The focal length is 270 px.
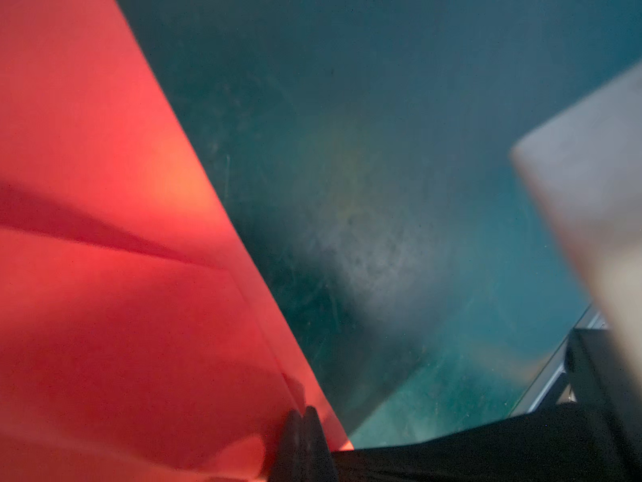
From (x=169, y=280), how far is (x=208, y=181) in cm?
2.4

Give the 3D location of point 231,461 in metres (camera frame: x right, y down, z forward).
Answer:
(-0.027, 0.062, 0.077)

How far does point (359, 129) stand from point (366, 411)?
10.9cm

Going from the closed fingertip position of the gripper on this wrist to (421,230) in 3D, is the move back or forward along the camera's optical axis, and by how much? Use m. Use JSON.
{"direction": "forward", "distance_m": 0.032}

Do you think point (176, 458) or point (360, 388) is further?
point (360, 388)

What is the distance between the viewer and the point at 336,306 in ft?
0.325

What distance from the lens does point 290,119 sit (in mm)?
78

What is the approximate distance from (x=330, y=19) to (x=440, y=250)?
100 millimetres

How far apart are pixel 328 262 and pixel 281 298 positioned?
0.80 inches

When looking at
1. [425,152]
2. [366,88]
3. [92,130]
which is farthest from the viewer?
[425,152]

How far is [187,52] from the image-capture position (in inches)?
2.40

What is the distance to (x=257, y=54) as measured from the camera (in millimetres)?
71

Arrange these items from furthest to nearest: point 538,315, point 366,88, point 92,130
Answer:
point 538,315, point 366,88, point 92,130

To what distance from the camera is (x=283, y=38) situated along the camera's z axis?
74 millimetres

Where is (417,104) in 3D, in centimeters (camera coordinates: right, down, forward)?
(3.7, -5.0, 11.0)

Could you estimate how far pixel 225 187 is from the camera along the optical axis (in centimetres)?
7.0

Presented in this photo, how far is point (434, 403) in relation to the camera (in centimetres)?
15.4

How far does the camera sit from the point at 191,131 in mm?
63

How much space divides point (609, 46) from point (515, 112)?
16.4 cm

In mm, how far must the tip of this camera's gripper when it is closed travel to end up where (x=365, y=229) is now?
64

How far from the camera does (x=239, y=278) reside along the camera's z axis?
0.073m

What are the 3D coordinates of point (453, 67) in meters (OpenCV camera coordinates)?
(0.055, -0.068, 0.121)

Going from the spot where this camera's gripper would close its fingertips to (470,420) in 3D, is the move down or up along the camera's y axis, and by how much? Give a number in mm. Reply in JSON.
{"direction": "down", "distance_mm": 60}

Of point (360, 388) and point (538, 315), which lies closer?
point (360, 388)

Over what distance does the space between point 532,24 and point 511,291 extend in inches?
5.80

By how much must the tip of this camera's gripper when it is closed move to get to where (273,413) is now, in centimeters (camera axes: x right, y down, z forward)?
(-0.8, -0.3, -0.8)

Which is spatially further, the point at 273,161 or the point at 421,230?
the point at 421,230
